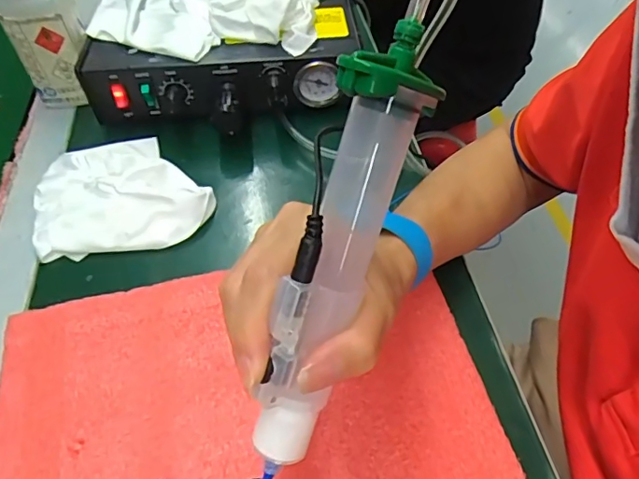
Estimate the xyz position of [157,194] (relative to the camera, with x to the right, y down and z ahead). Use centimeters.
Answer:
(-11.5, -3.3, 38.0)

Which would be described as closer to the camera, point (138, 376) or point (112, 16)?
point (138, 376)

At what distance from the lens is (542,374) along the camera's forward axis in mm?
418

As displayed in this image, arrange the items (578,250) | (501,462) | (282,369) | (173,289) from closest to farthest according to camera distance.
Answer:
(282,369), (501,462), (578,250), (173,289)

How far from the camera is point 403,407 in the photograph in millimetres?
295

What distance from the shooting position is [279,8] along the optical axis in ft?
1.395

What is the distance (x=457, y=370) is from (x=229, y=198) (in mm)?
214

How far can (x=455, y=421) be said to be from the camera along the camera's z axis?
0.949ft

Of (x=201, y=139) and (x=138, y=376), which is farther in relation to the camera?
(x=201, y=139)

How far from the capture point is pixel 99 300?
34.5cm

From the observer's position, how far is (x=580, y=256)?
0.309 m

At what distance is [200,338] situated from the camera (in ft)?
1.076

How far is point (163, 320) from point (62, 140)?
0.220 meters

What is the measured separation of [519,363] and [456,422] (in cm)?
21.2

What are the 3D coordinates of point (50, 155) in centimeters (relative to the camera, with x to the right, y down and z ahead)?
(-22.2, -7.1, 44.8)

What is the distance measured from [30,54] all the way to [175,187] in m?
0.180

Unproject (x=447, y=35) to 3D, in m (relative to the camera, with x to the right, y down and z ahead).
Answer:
(0.180, -0.287, 0.705)

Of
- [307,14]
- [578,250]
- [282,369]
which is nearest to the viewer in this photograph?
[282,369]

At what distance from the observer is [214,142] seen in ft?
1.474

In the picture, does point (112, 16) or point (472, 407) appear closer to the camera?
point (472, 407)

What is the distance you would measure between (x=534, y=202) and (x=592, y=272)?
0.114m

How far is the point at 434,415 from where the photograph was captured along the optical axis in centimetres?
29.2

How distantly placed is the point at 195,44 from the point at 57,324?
9.58 inches
